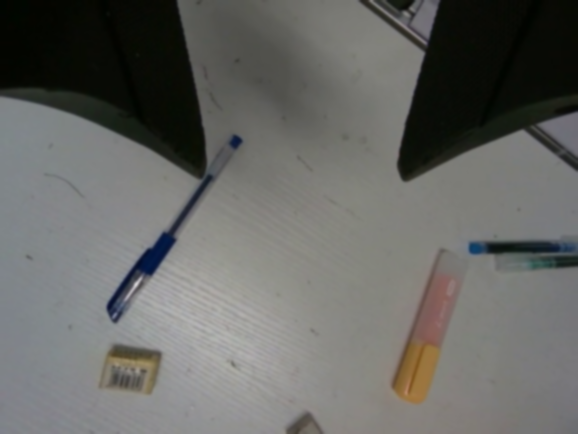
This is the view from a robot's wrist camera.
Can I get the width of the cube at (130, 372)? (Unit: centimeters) About 3.2 cm.
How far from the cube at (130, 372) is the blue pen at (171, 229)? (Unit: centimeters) About 9.3 cm.
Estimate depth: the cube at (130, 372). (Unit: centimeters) About 22.1 cm.
